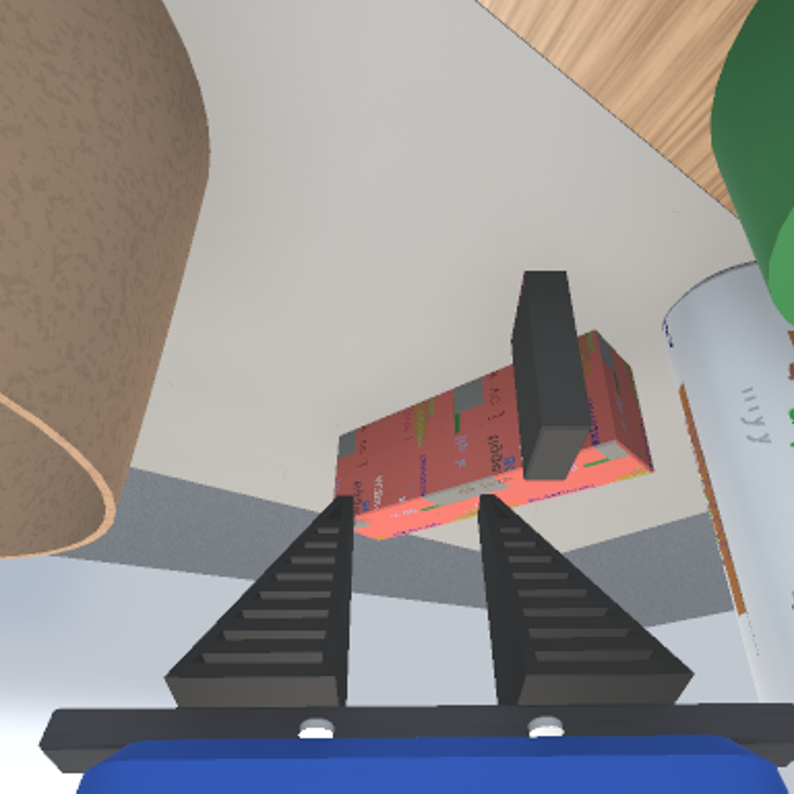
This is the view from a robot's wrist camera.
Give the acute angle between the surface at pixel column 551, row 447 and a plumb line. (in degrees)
89
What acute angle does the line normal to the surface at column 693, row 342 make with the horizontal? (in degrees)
0
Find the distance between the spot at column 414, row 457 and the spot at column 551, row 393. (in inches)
3.8
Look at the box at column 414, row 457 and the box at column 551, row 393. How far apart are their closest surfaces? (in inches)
0.2
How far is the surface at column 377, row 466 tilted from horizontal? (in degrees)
90
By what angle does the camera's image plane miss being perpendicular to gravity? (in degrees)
59
